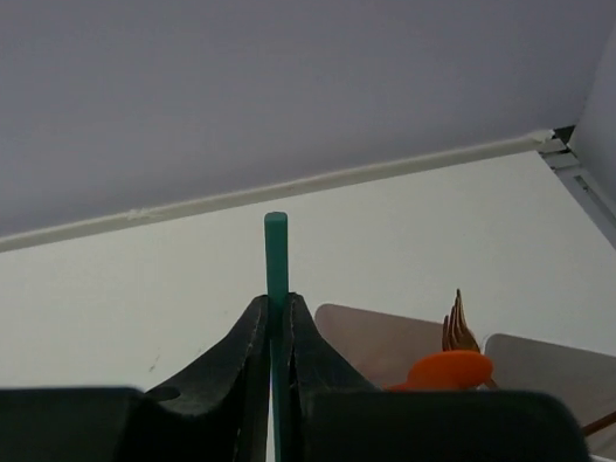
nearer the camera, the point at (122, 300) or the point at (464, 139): The point at (122, 300)
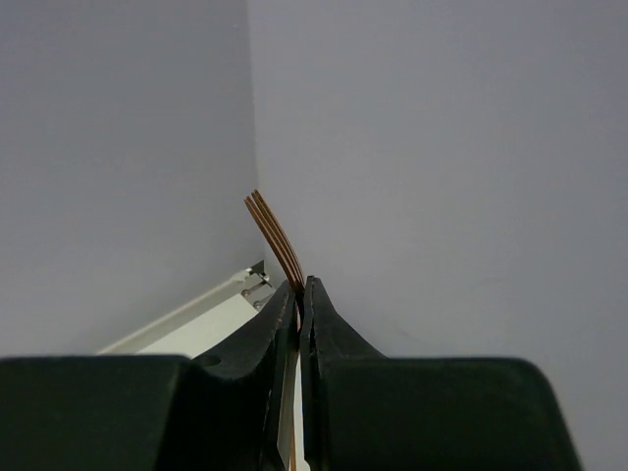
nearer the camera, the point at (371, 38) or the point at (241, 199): The point at (371, 38)
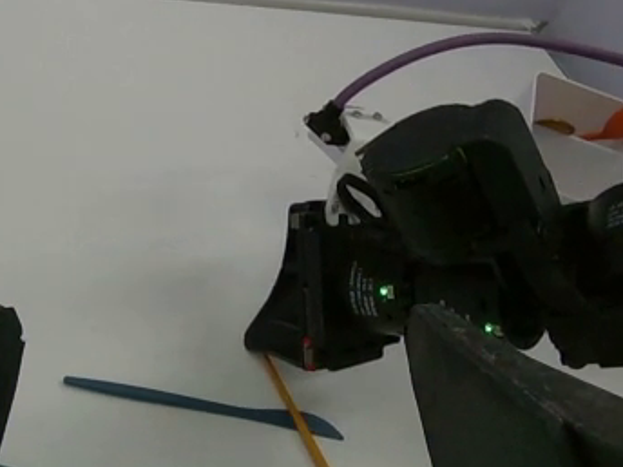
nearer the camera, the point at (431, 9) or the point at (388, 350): The point at (388, 350)
